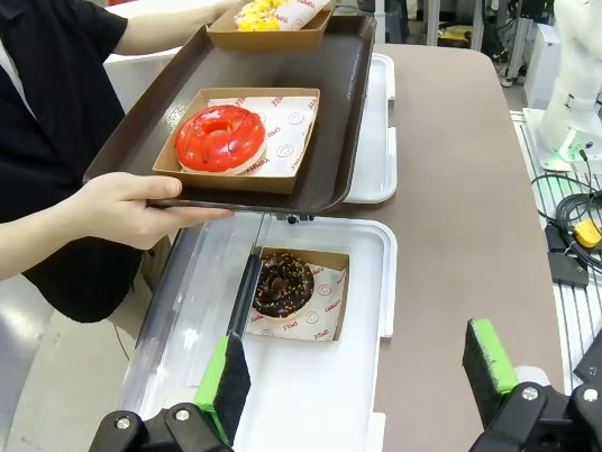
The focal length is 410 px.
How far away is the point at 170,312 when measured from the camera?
0.538 m

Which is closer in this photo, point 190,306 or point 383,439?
point 383,439

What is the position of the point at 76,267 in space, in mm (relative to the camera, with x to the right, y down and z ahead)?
(-359, 67, 585)

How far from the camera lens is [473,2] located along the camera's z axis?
2.414 meters

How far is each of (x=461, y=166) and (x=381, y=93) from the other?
0.806 feet

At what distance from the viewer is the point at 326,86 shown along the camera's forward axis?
0.472 m

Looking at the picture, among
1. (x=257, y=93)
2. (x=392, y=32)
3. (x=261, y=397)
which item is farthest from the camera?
(x=392, y=32)

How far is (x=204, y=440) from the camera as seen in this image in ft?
0.287

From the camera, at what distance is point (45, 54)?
47.6 centimetres

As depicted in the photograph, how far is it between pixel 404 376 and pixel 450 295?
13.4cm

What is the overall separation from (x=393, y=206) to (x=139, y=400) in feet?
1.539

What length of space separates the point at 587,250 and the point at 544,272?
269mm

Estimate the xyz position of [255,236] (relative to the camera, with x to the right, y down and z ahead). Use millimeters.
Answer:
(-68, 16, 608)

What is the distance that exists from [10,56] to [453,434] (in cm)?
75.1

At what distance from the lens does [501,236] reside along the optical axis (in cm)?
58.0

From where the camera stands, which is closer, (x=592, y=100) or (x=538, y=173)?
(x=592, y=100)

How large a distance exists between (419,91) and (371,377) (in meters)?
0.614

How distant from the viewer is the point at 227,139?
1.201 ft

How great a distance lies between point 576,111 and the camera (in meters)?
0.749

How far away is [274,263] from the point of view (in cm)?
55.9

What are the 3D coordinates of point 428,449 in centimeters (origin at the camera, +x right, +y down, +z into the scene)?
(14.7, 26.3, 41.5)

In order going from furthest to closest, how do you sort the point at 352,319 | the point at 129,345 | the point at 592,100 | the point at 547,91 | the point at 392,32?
1. the point at 392,32
2. the point at 547,91
3. the point at 129,345
4. the point at 592,100
5. the point at 352,319

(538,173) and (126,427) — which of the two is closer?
(126,427)
